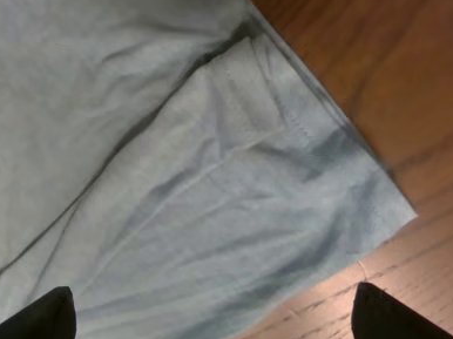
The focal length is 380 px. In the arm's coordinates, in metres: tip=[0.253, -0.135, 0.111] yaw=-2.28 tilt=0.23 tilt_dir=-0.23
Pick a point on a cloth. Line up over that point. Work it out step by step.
Cloth: pixel (101, 162)
Where the gripper would land: (236, 191)
Error right in the image: about -0.079 m
Error up in the image: about 0.014 m
Image right, in the arm's axes = (cos(yaw), sin(yaw)) = (cos(-2.28), sin(-2.28)) = (-0.651, -0.759)
Image up, in the arm's axes = (-sin(yaw), cos(yaw)) = (0.759, -0.651)
Move = error right * image right + error up * image up = -0.079 * (-0.651, -0.759) + 0.014 * (0.759, -0.651) = (0.062, 0.051) m
Target = tip + move = (0.253, -0.135) + (0.062, 0.051) = (0.315, -0.084) m
Distance to move = sqrt(0.062^2 + 0.051^2) = 0.080 m
Lined up already (within 0.02 m)? 0.080 >= 0.02, so no
